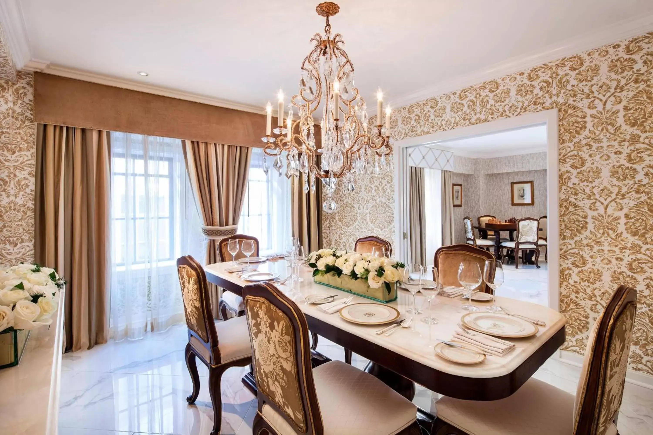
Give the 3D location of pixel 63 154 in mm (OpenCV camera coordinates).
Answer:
(-2261, -541, 2803)

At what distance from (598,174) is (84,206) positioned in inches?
164

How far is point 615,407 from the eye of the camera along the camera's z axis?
1188 mm

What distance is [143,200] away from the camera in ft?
10.7

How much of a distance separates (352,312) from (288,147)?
118 cm

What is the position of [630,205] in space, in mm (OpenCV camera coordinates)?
(2098, -82, 2244)

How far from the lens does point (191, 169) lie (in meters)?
3.45

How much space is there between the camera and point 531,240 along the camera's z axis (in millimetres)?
6504

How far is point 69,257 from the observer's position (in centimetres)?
287

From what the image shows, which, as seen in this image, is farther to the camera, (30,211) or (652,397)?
(30,211)

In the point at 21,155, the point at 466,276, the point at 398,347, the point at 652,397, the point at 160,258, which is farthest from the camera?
the point at 160,258

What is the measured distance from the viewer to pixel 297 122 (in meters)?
2.40

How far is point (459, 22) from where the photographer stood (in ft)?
6.89

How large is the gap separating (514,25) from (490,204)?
6.94m

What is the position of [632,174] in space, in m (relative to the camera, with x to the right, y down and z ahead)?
(2.10, -0.30, 2.23)

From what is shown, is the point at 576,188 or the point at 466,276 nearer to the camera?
the point at 466,276

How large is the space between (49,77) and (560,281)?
4473mm

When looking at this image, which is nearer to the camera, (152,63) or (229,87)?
(152,63)

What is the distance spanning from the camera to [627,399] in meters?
2.15

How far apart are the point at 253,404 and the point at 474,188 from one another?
7.65m

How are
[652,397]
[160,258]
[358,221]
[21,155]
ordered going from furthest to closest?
1. [358,221]
2. [160,258]
3. [21,155]
4. [652,397]

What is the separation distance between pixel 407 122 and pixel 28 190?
356cm

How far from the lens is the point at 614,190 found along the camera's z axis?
7.54ft
